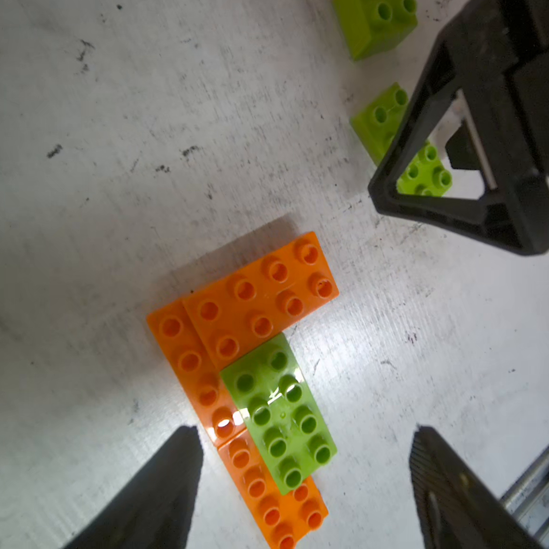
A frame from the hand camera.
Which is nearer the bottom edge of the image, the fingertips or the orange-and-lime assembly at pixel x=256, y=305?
the fingertips
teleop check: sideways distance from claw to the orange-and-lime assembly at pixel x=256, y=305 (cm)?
2.1 cm to the left
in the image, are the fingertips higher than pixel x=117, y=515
yes
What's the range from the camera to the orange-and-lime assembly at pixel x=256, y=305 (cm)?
approx. 13.6 cm
